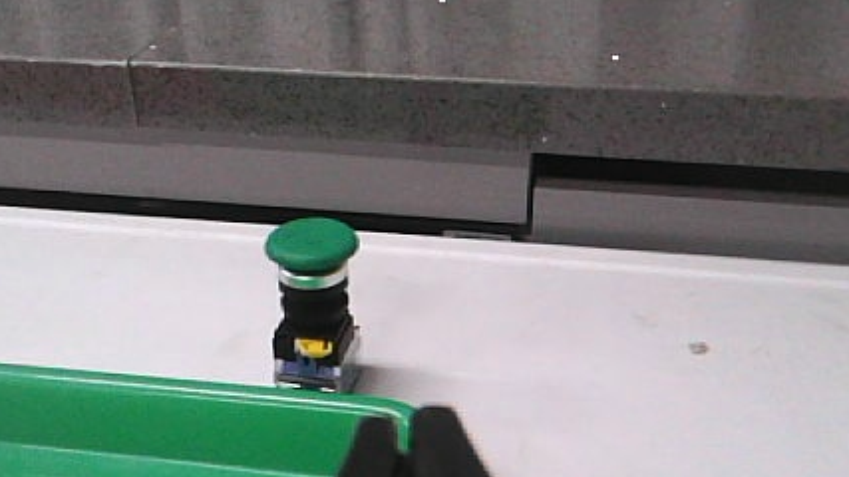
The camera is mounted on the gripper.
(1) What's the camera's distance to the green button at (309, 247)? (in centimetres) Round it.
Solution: approximately 39 cm
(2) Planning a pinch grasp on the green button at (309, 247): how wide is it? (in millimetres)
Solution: approximately 36 mm
